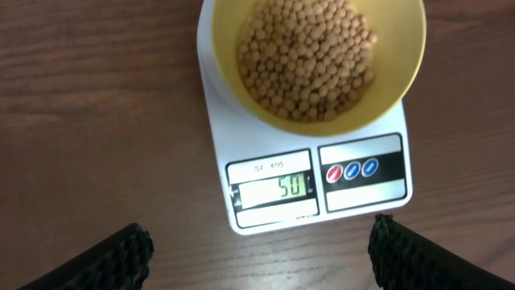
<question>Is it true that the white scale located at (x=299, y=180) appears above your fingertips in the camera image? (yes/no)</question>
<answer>Yes.</answer>
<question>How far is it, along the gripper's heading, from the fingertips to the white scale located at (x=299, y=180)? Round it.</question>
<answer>Ignoring sideways offset, the white scale is ahead of the fingertips along the approach axis by 10 centimetres.</answer>
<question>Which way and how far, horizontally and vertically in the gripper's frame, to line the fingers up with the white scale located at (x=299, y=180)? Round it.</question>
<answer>In the gripper's frame, pointing the fingers straight at the white scale located at (x=299, y=180) calls for a shift of 3 centimetres right and 4 centimetres down.</answer>
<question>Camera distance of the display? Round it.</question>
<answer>Measured from the camera, the display is 21 centimetres away.</answer>
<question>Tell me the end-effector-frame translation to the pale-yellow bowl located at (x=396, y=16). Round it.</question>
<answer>For the tool tip to get to the pale-yellow bowl, move it 8 centimetres right, 7 centimetres up and 11 centimetres forward.</answer>
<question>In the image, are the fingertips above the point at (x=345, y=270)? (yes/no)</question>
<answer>Yes.</answer>
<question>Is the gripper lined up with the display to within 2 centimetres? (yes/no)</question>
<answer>no</answer>
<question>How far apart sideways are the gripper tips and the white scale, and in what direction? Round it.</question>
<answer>The horizontal offset in the image from the tool tip to the white scale is 3 centimetres right.</answer>
